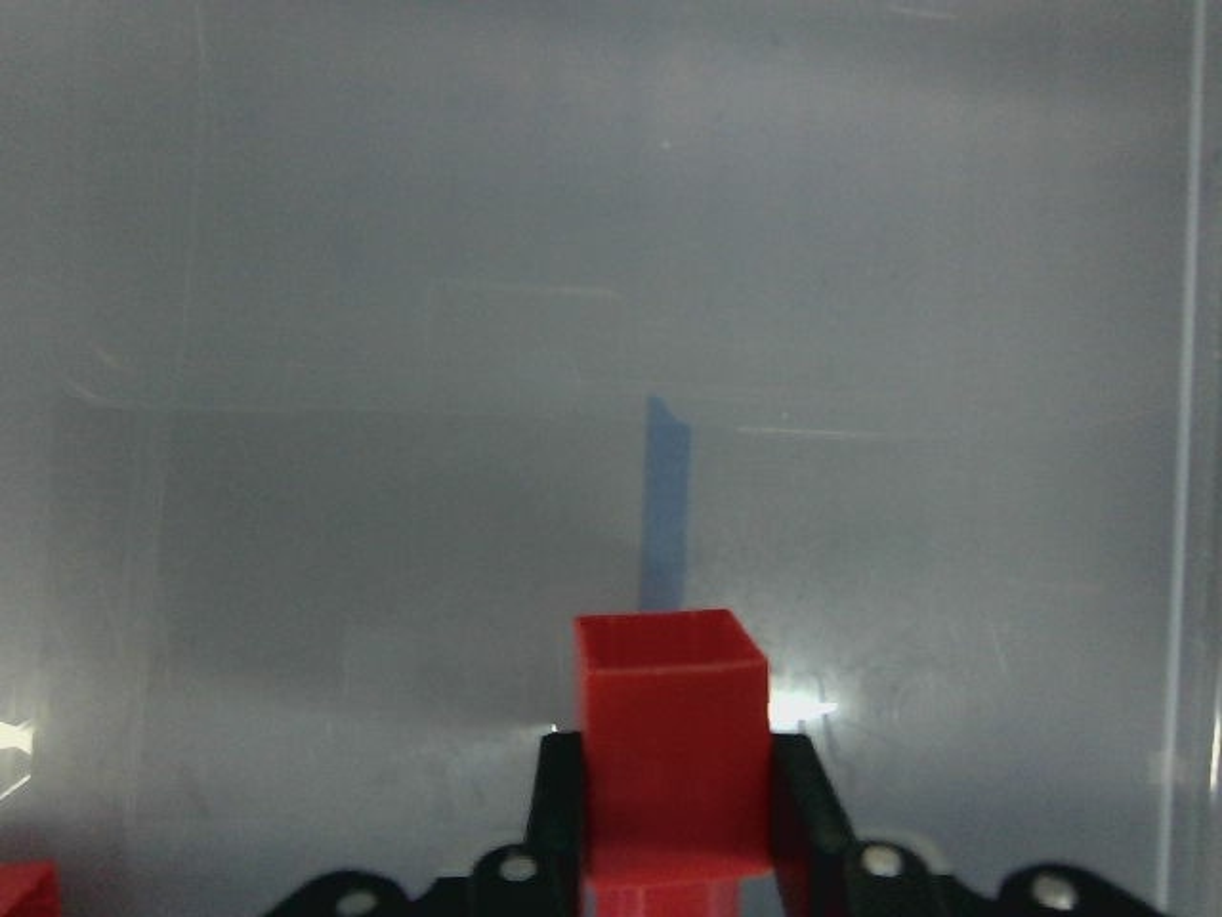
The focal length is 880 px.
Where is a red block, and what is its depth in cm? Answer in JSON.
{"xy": [676, 740], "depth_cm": 14.4}
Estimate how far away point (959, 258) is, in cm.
20.5
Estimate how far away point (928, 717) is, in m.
0.204
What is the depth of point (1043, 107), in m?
0.208
